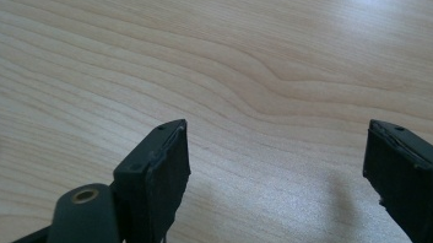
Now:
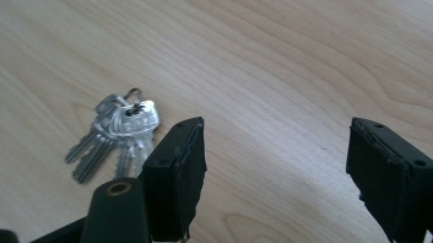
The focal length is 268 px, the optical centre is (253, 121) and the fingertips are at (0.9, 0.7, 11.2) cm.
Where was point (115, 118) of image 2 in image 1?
out of view
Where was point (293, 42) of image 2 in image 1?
[166, 42]
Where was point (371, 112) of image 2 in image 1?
[259, 97]
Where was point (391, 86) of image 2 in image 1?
[279, 66]
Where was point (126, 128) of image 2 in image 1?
out of view
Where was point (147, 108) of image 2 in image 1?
out of view
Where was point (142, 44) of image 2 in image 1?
out of view
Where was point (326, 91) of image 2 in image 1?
[206, 84]
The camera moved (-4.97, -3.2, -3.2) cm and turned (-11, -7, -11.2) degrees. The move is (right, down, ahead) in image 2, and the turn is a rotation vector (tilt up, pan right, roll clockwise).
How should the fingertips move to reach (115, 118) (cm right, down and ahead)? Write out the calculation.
Match in image 1: out of view, so can't triangulate
Depth by eye ~ 17.0 cm
Right of the camera = (x - centre x) * depth / focal length = (115 - 253) * 17.0 / 268 = -8.8 cm
Down from the camera = (y - centre y) * depth / focal length = (118 - 121) * 17.0 / 268 = -0.2 cm
Offset = (right, down, depth) - fingertips = (-8.8, -0.2, 17.0) - (0.9, 0.7, 11.2) = (-9.7, -0.9, 5.8) cm
Between the fingers? no
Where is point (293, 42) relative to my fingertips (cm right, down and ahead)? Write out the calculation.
Match in image 1: (166, 42)
Lens distortion: small
With the camera's turn undone = (166, 42) rotated by (11, 7, 11.2) degrees = (218, -28)
Parallax in x = 218 - 293 = -75 px
Pixels from centre = 218 - 253 = -35 px
Depth = (focal length * move right - pixels from centre * move ahead) / parallax = (268 * (-4.97) - (-35) * (-3.2)) / (-75) = (-1331.96 - 112) / (-75) = -1443.96 / (-75) = 19.3 cm
Right of the camera = (x - centre x) * depth / focal length = (293 - 253) * 19.3 / 268 = 2.9 cm
Down from the camera = (y - centre y) * depth / focal length = (42 - 121) * 19.3 / 268 = -5.7 cm
Offset = (right, down, depth) - fingertips = (2.9, -5.7, 19.3) - (0.9, 0.7, 11.2) = (2.0, -6.4, 8.1) cm
Between the fingers? no
